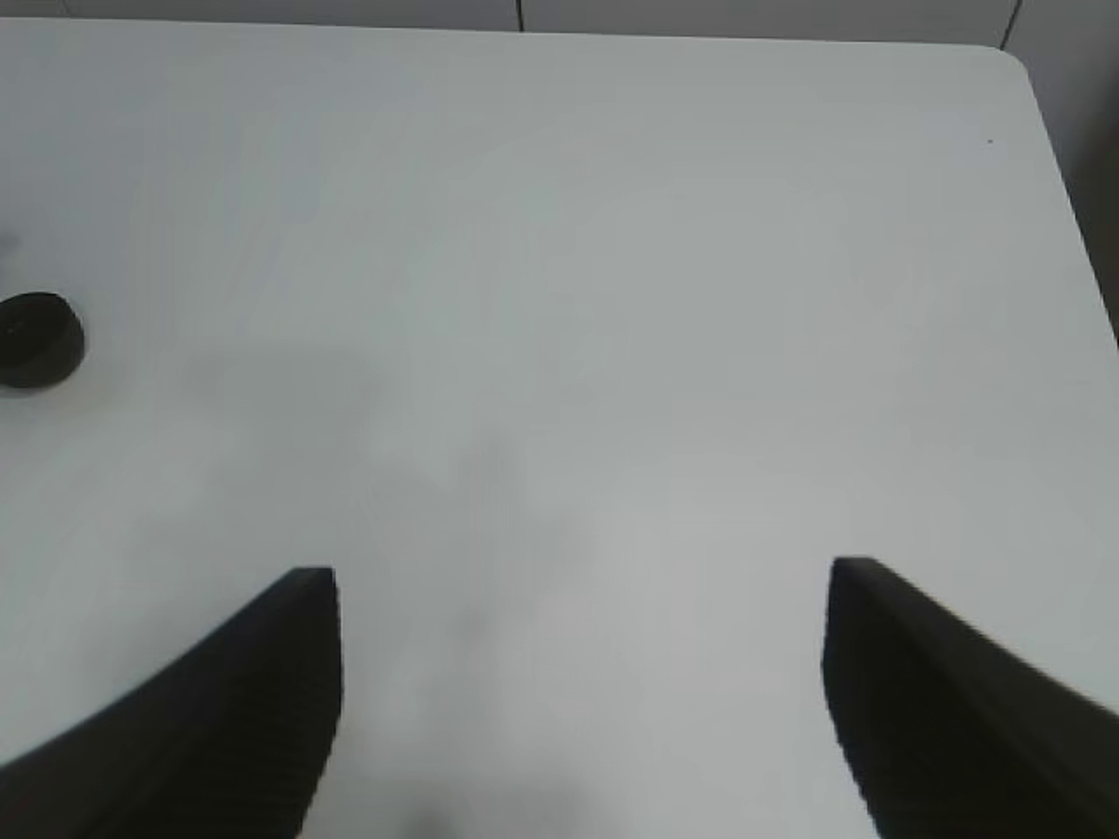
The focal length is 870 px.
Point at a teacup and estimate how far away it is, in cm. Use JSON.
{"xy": [37, 339], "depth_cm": 41.8}
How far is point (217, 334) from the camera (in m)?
0.44
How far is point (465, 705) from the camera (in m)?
0.34
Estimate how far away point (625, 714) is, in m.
0.34
